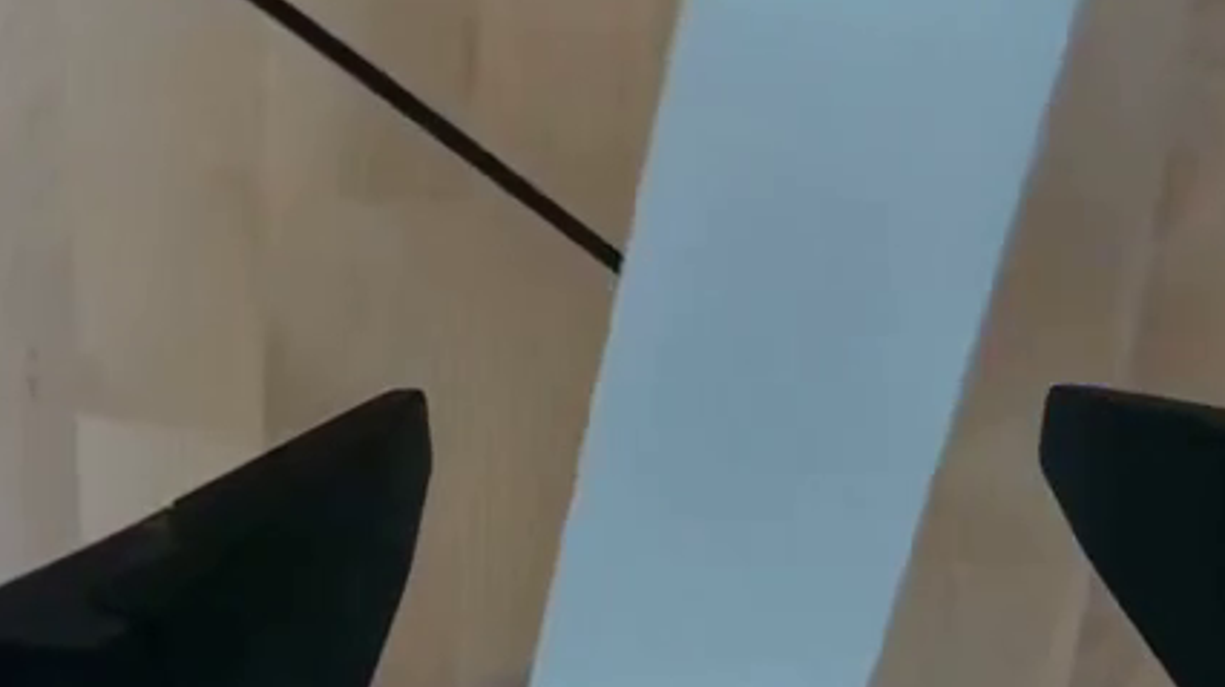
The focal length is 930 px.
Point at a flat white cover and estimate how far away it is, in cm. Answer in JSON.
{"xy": [846, 257], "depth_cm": 11.1}
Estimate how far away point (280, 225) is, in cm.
18.4
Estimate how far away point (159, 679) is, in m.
0.057
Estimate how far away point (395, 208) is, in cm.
18.1
